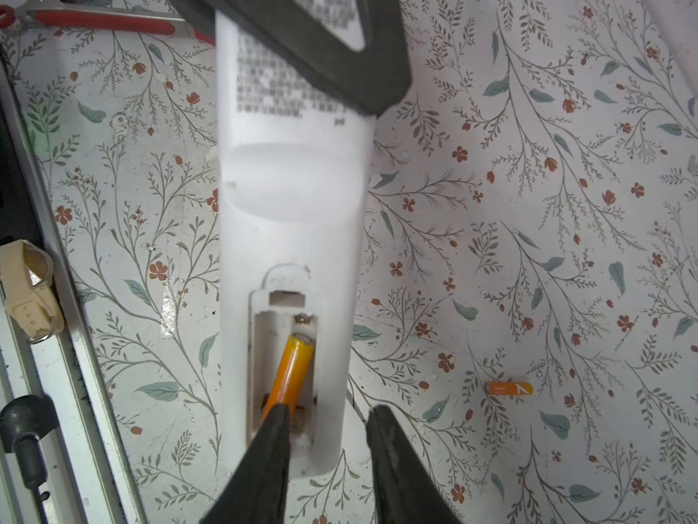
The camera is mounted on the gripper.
distance camera to point (625, 84) ... 0.366 m
distance camera to point (63, 72) ... 0.250 m
distance camera to point (338, 339) ... 0.101 m
distance camera to point (123, 236) ... 0.244 m
distance camera to point (438, 22) ... 0.330 m
distance camera to point (501, 91) ... 0.333 m
distance point (338, 339) to point (625, 84) ... 0.481 m
point (535, 468) range from camera ... 0.288 m
